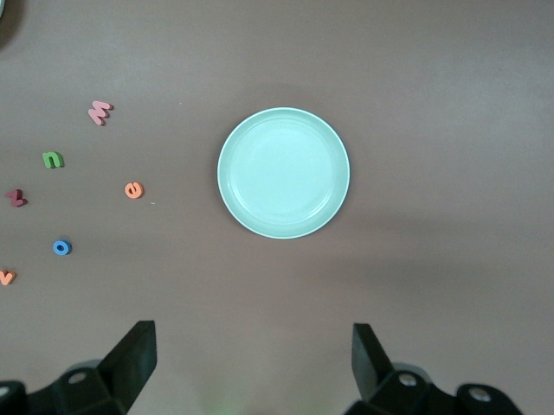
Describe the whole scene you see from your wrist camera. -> A round, pale turquoise plate sits empty on a plain grey-brown surface. Several small, colourful letter-shaped pieces are scattered to its left, in pink, green, dark red, orange and blue. My two black gripper fingers show at the bottom of the view.
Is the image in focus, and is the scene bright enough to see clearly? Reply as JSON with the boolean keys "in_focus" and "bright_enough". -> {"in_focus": true, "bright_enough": true}
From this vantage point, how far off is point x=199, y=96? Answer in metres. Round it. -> 0.50 metres
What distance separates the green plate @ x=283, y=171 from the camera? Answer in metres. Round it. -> 0.52 metres
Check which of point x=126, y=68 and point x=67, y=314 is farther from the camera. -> point x=67, y=314
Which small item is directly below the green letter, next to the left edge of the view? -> A dark red letter-shaped piece is below the green letter, near the left edge.
